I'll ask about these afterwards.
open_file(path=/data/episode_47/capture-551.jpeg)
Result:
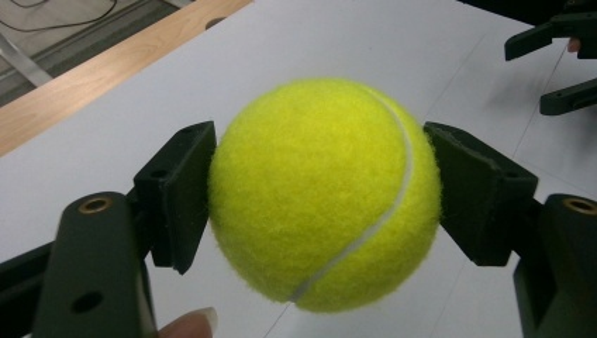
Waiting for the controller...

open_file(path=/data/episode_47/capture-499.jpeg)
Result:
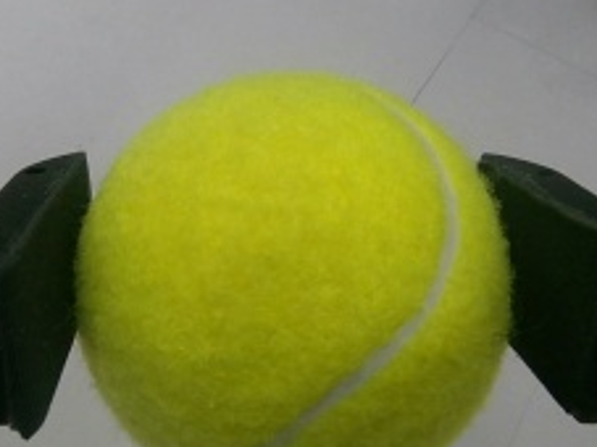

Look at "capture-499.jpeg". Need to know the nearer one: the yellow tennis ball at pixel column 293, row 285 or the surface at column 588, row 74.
The yellow tennis ball at pixel column 293, row 285
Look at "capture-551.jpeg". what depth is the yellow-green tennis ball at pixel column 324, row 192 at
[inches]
Roughly 3.0 inches
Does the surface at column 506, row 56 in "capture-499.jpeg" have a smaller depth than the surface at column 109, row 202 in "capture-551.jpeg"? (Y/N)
N
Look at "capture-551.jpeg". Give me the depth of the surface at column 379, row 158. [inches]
Roughly 3.2 inches
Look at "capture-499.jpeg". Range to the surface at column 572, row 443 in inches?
Roughly 7.7 inches
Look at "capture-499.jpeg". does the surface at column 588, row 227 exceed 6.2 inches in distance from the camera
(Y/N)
N
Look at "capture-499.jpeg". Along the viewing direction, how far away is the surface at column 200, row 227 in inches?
Roughly 3.2 inches
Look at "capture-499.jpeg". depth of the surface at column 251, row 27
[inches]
Roughly 10.6 inches
